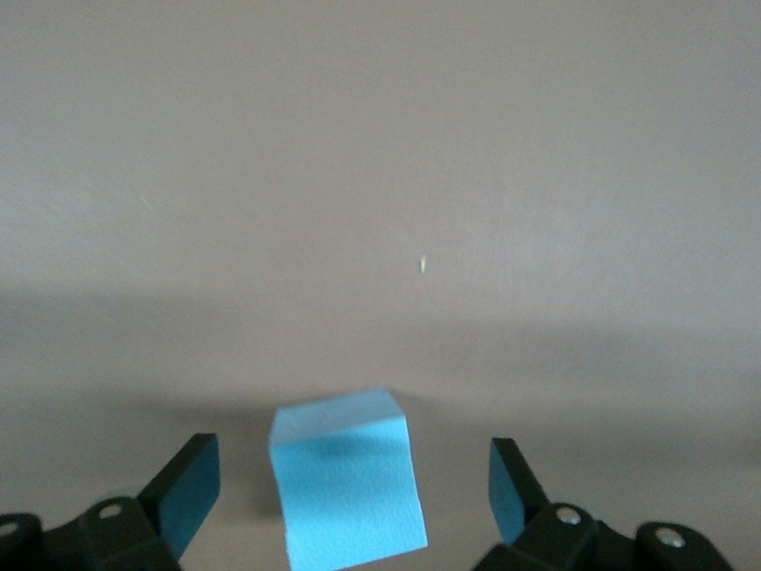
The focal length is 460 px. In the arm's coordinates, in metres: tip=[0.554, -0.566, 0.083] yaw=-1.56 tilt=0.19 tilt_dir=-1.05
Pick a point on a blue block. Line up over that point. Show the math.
Blue block: pixel (347, 479)
Where the gripper would land: (350, 446)
Error right in the picture ≈ -0.001 m
Error up in the picture ≈ -0.013 m
Picture right, in the arm's axes = (cos(yaw), sin(yaw)) = (cos(-1.56), sin(-1.56)) = (0.011, -1.000)
Picture up, in the arm's axes = (-sin(yaw), cos(yaw)) = (1.000, 0.011)
Move = error right × picture right + error up × picture up = -0.001 × (0.011, -1.000) + (-0.013) × (1.000, 0.011) = (-0.013, 0.001) m
New position = tip + move = (0.554, -0.566) + (-0.013, 0.001) = (0.541, -0.565) m
Distance to move = √((-0.013)² + 0.001²) = 0.013 m
Lined up already (within 0.02 m)? 0.013 < 0.02, so yes
